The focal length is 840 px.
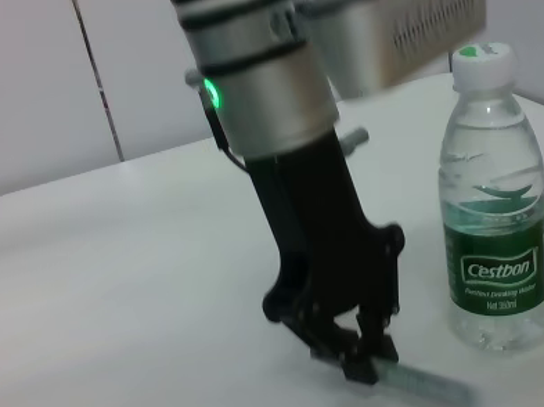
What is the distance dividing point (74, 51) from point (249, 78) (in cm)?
53.6

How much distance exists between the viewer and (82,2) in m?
0.86

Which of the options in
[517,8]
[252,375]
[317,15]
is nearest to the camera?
[317,15]

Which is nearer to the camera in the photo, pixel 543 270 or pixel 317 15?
pixel 317 15

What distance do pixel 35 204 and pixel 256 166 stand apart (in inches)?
19.31

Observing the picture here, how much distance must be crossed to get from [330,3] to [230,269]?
13.52 inches

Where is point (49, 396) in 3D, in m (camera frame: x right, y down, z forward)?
(-0.139, 0.122, 0.544)

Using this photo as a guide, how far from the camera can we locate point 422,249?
62.4 centimetres

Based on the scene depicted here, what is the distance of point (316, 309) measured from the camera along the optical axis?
42.8 cm

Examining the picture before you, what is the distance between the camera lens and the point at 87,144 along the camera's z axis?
0.91 metres

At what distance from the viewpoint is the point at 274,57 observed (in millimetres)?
381

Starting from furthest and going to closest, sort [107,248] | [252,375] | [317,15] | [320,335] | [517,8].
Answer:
1. [517,8]
2. [107,248]
3. [252,375]
4. [320,335]
5. [317,15]

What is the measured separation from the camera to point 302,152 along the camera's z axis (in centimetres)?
39.9

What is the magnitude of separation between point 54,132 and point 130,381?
423 millimetres

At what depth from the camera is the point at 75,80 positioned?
2.907 feet

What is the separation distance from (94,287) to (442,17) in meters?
0.40

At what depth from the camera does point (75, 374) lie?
0.56 meters

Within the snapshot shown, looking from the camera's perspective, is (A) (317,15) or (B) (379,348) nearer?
(A) (317,15)

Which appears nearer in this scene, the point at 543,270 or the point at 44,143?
the point at 543,270

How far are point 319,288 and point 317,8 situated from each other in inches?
5.77

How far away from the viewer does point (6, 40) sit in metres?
0.85

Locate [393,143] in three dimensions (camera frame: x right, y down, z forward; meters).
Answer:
(0.121, -0.060, 0.830)

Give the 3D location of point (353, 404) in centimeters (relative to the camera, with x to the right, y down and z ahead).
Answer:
(4.7, 11.6, 47.6)
